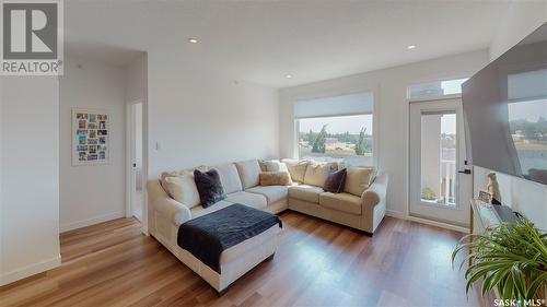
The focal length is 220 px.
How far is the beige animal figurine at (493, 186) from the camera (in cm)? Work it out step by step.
Edge pixels: (490, 172), (498, 204)
Real size ≈ 31.6 cm
Apparent size = √((498 − 490)² + (204 − 172)²) = 33 px
Depth = focal length × real size ÷ apparent size = 220 × 31.6 ÷ 33 = 210.7 cm
